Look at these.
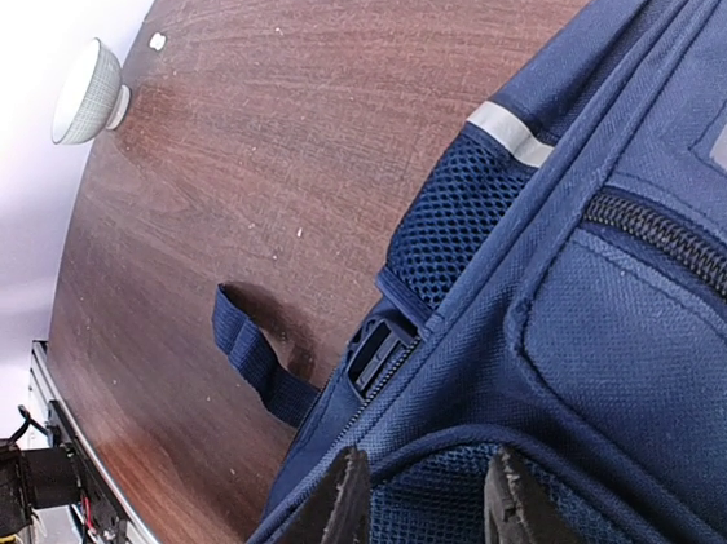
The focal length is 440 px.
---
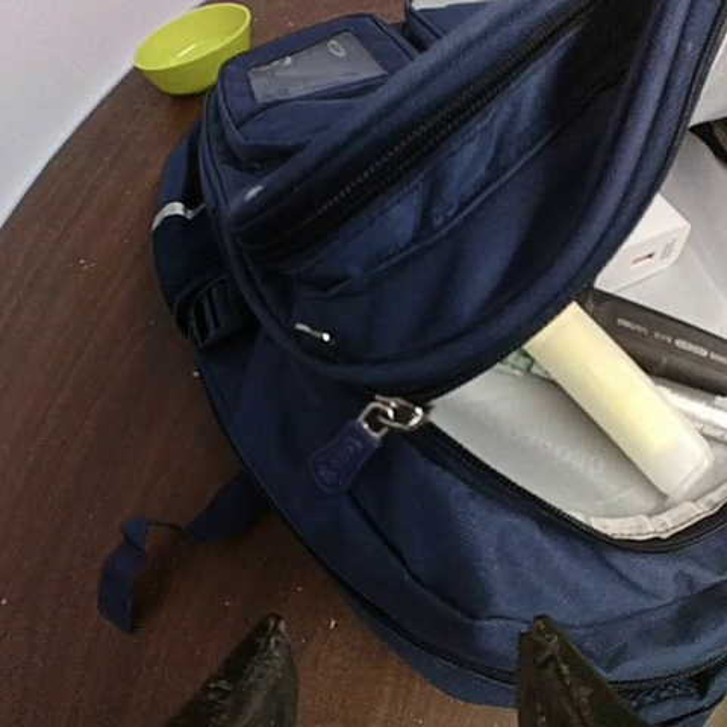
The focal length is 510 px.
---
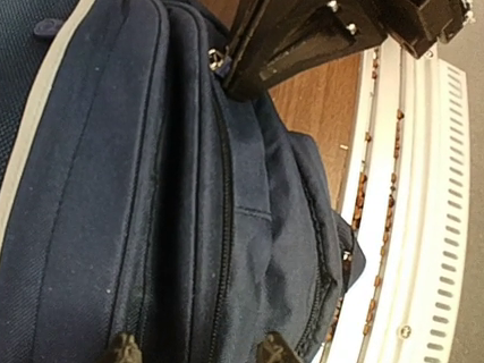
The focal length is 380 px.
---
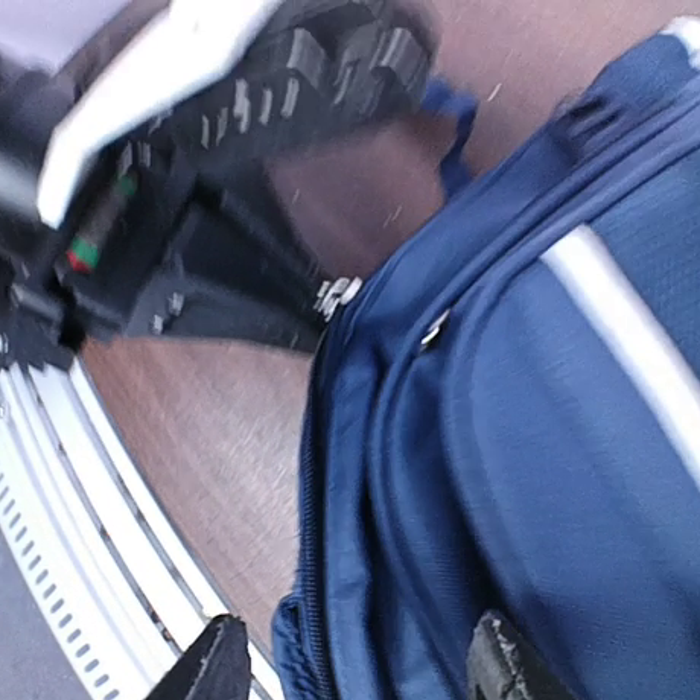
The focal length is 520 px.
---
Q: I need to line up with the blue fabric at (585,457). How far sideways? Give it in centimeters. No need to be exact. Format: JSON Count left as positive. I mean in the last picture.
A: {"left_cm": -5}
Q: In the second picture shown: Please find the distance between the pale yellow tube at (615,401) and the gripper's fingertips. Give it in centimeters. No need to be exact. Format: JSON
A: {"estimate_cm": 10}
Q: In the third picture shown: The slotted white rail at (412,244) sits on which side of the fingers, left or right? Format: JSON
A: {"estimate": "right"}
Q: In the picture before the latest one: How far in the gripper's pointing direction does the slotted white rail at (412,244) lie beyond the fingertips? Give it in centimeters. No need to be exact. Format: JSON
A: {"estimate_cm": 15}
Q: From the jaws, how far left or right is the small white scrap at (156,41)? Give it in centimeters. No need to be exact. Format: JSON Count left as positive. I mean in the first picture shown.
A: {"left_cm": 26}
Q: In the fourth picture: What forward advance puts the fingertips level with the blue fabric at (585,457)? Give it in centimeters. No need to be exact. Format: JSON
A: {"estimate_cm": 3}
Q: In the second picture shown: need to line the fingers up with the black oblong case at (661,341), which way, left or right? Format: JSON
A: {"estimate": "right"}
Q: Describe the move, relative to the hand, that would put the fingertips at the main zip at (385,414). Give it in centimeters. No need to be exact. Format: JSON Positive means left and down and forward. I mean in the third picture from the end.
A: {"left_cm": 1, "down_cm": -2, "forward_cm": 6}
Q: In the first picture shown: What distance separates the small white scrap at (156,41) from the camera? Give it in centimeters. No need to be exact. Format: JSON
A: {"estimate_cm": 35}
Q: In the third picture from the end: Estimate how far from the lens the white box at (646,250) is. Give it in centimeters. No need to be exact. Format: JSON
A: {"estimate_cm": 18}
